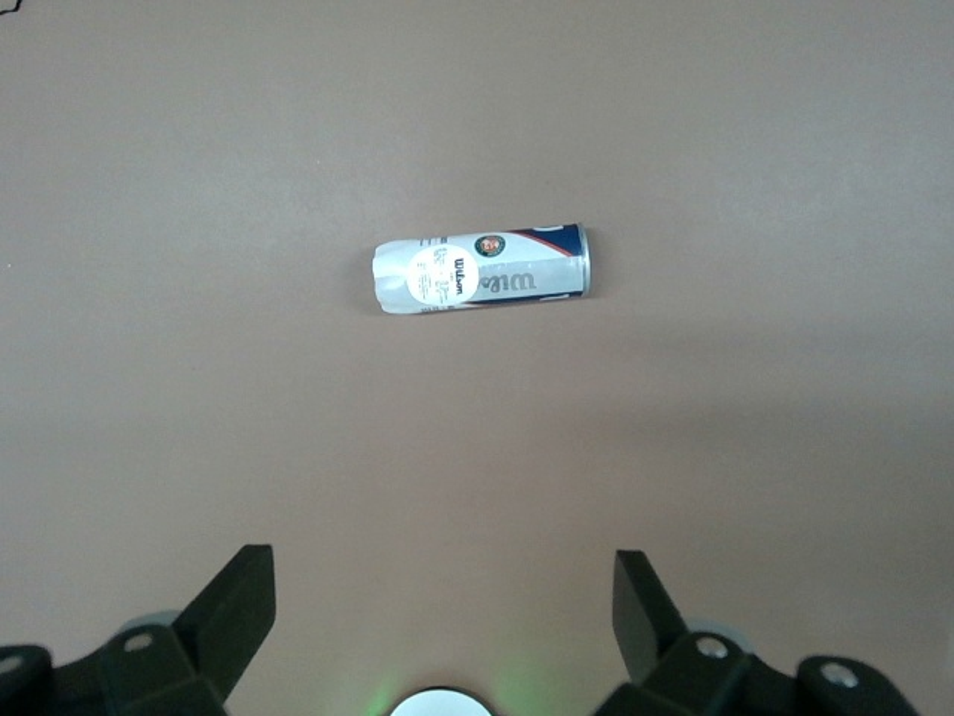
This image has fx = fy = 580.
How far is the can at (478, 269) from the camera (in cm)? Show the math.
Actual span ≈ 21.0 cm
Edges: (375, 280), (589, 259)
Span in pixels = sqrt((589 - 375)^2 + (280 - 259)^2) = 215 px
Distance = focal length * actual span / span in pixels = 580 * 21.0 / 215 = 56.7 cm
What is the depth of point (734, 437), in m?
0.661
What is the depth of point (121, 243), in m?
0.636
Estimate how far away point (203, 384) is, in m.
0.663
